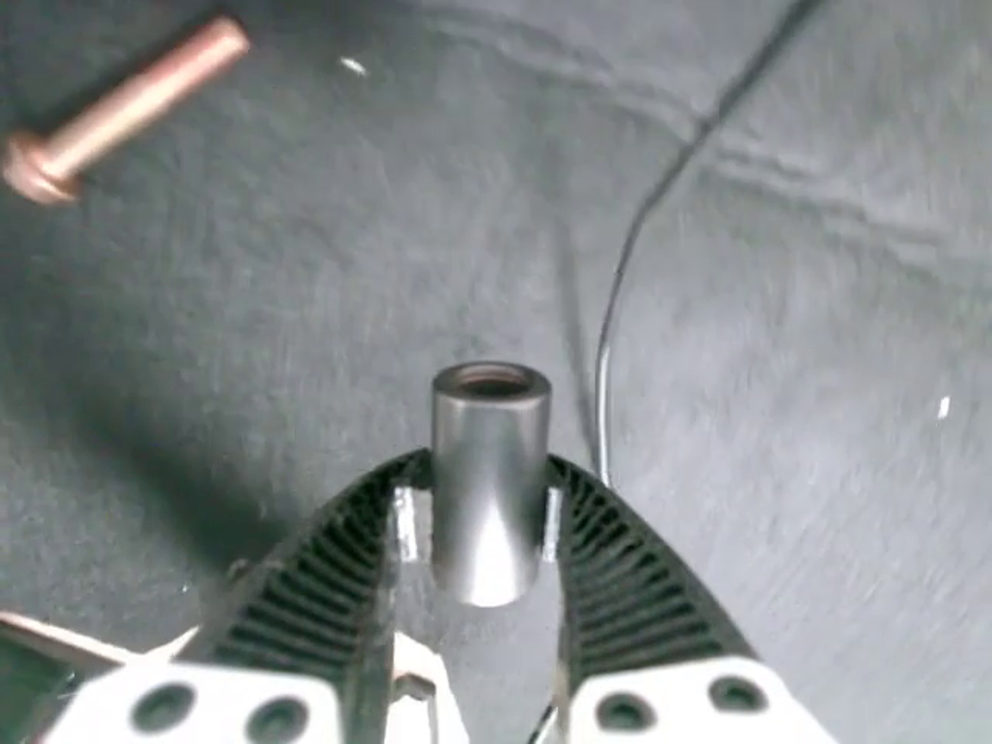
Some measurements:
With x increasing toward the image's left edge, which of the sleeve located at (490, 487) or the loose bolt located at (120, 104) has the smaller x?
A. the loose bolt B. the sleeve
B.

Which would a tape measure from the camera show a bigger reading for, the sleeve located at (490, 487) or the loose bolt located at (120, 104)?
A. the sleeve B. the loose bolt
B.

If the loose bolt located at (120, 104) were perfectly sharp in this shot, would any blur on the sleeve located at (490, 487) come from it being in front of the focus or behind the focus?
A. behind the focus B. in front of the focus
B.

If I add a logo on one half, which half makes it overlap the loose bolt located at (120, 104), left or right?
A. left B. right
A.

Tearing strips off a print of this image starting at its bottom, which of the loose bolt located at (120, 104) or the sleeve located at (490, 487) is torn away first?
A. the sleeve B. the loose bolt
A.

